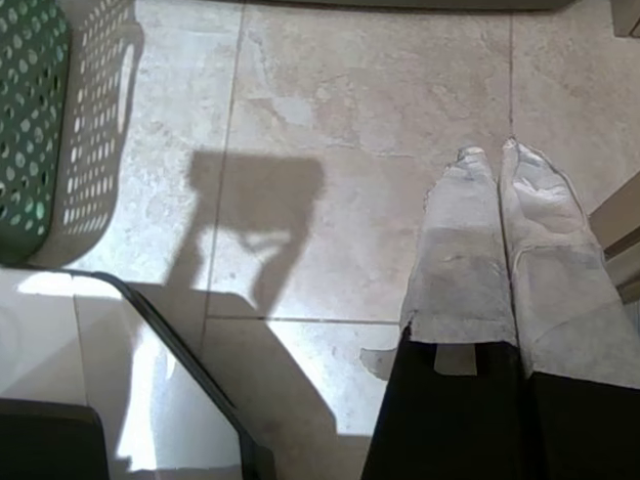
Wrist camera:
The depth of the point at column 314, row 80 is 808 mm.
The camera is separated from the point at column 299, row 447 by 727 mm.
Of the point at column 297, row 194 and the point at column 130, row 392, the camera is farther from the point at column 297, row 194.
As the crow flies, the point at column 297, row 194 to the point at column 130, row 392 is 339 mm.
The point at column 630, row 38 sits 778 mm from the camera.
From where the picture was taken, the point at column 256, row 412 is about 739 mm away.
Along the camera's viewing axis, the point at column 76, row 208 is 800 mm out.
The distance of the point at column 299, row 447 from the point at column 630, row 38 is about 638 mm.
